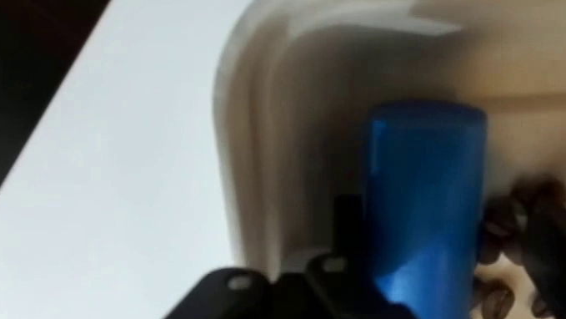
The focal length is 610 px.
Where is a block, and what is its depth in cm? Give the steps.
Position in the image: (425, 190)
Endpoints: (366, 221), (478, 227)
Apparent span = √((478 - 366)² + (227 - 221)²) = 112 px
True span ≈ 2.8 cm
Distance from the camera = focal length · true span / apparent span = 610 · 2.8 / 112 = 15.2 cm
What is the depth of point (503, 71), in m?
0.156
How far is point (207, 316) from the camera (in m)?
0.106
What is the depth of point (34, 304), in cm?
19.4
